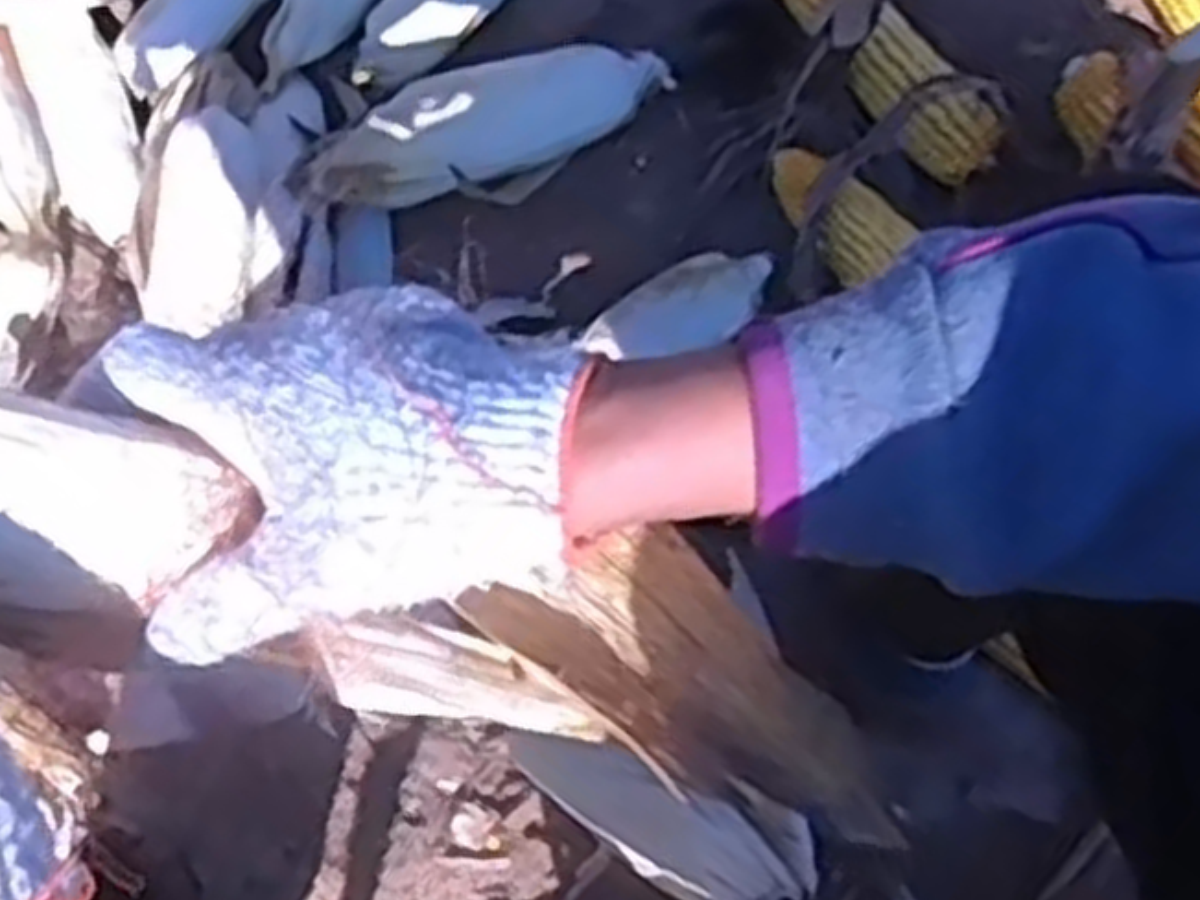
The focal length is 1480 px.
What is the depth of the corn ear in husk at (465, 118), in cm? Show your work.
Opposite edges: (305, 171), (671, 75)
Physical size ~ 22.4 cm
Apparent size = sqrt((671 - 305)**2 + (171 - 75)**2) = 378 px
Depth = focal length * physical size / apparent size = 1480 * 22.4 / 378 = 87.7 cm
